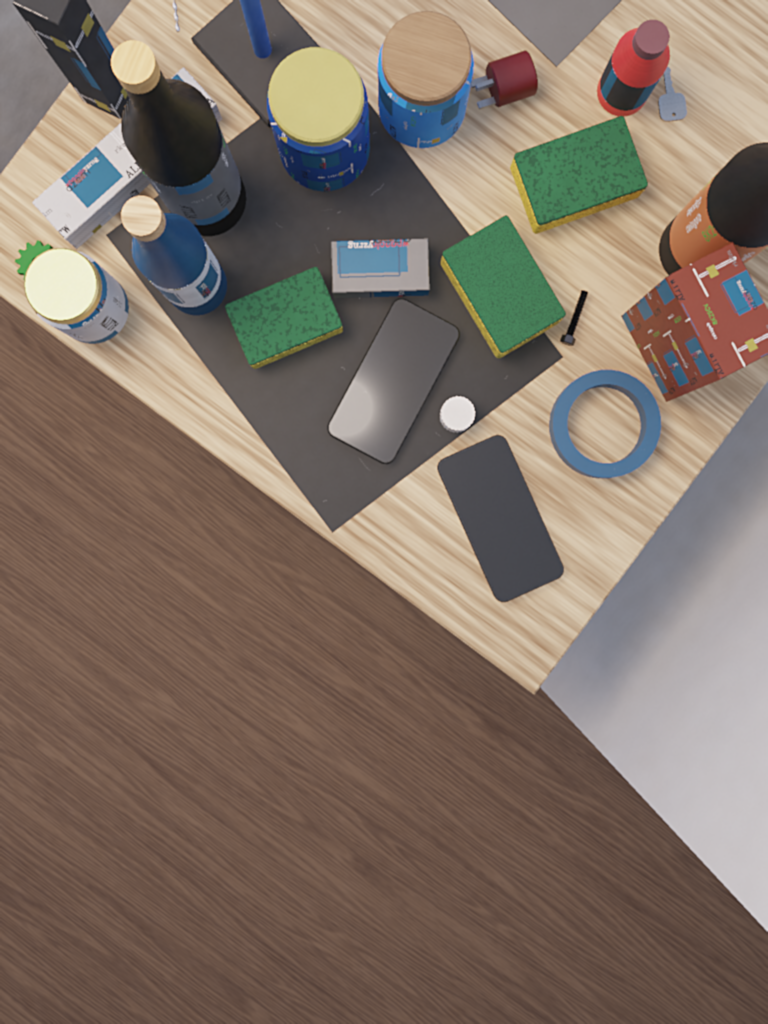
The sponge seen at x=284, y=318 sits 98.2 cm from the camera.
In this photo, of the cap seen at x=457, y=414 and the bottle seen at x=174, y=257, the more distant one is the cap.
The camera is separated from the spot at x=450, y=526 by 101.1 cm.
